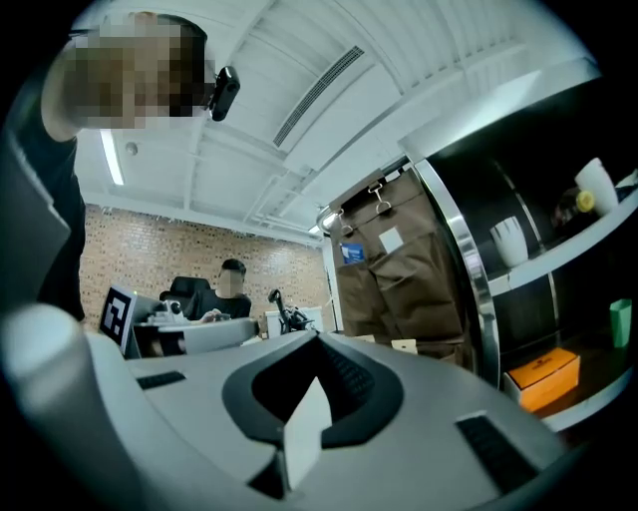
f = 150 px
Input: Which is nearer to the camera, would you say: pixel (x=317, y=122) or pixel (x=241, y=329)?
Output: Between pixel (x=241, y=329) and pixel (x=317, y=122), the nearer to the camera turns out to be pixel (x=241, y=329).
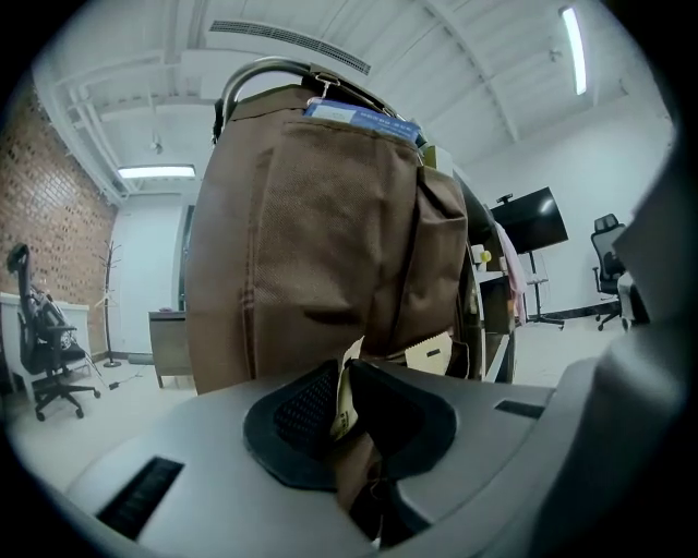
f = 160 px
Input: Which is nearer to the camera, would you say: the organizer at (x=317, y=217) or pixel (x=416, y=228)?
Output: Between pixel (x=416, y=228) and the organizer at (x=317, y=217), the nearer to the camera turns out to be the organizer at (x=317, y=217).
